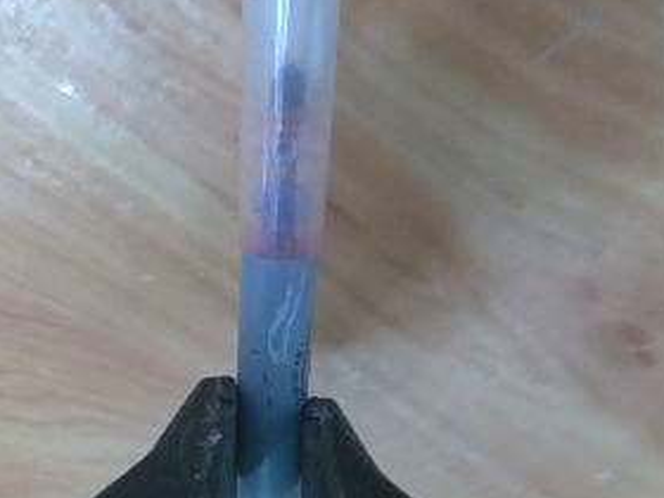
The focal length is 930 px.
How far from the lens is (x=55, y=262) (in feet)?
0.520

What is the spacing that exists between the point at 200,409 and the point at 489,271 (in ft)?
0.182

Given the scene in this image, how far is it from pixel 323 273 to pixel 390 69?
0.036m

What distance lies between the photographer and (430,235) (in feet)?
0.510

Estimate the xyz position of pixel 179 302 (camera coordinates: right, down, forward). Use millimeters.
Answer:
(-27, 9, 161)

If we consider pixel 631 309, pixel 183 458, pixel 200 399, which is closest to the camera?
pixel 183 458

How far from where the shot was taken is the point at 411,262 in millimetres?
157

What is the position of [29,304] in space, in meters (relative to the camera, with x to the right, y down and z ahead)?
(-0.054, 0.010, 0.162)

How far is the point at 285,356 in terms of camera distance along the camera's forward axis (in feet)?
0.457

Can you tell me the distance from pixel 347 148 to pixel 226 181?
2.1 centimetres

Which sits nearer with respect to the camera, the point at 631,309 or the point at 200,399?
the point at 200,399

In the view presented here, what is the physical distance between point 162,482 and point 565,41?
0.294 ft

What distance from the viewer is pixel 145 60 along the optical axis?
0.145m

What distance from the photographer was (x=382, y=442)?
171 millimetres

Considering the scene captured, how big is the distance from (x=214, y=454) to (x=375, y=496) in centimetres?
2.3

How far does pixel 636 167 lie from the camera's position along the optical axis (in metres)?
0.151

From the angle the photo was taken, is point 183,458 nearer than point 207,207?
Yes

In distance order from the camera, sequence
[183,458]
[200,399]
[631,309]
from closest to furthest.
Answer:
[183,458] → [200,399] → [631,309]

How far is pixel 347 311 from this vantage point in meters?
0.161

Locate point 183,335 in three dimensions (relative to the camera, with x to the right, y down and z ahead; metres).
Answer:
(-0.027, 0.015, 0.163)

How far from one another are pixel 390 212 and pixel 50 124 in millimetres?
57

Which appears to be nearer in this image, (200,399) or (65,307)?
(200,399)

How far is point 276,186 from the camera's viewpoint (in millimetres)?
134
